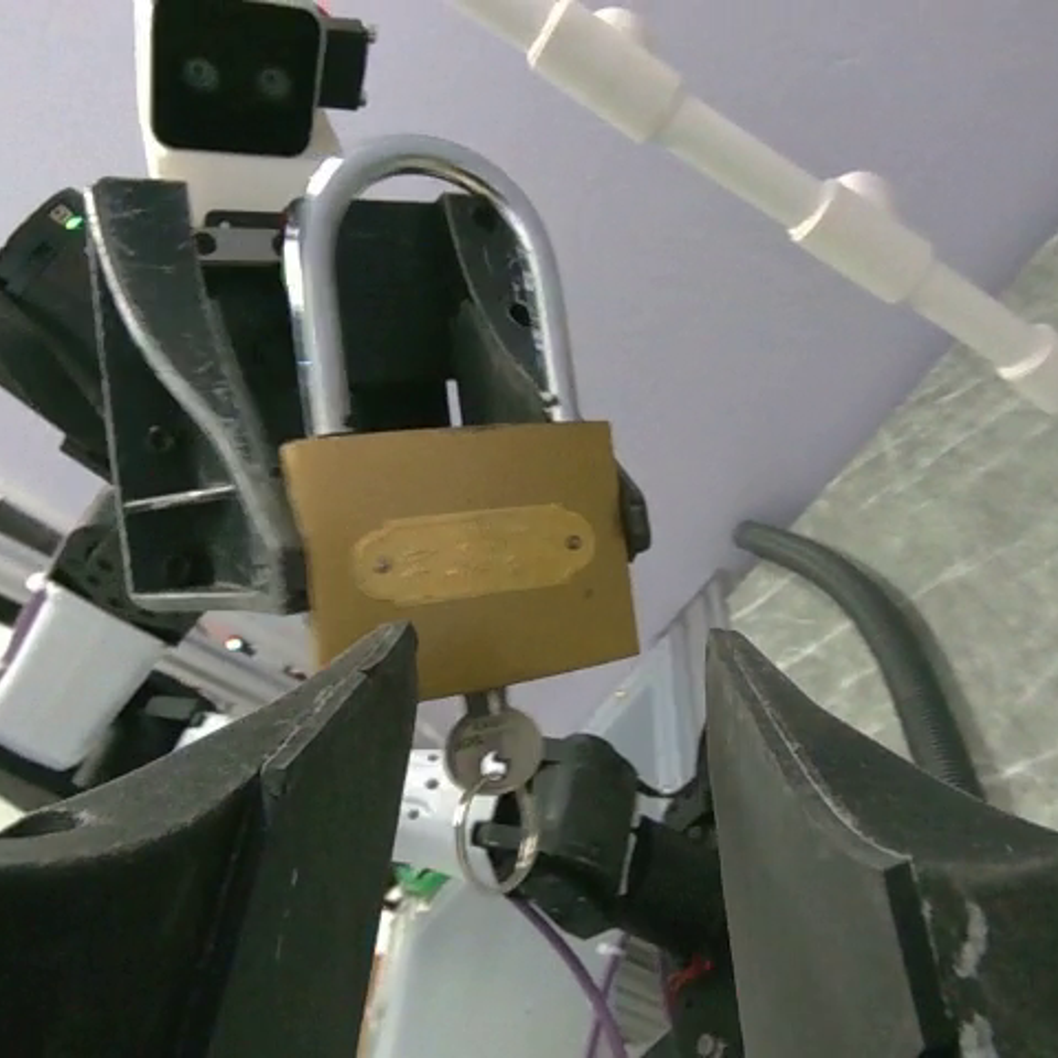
(1) How far does the key at (497, 743) sit from the padlock at (457, 516) in centimetres? No need to be exact.
Solution: 5
(2) Find the true width of the key at (497, 743). Use centimetres. No need to be exact.
Solution: 2
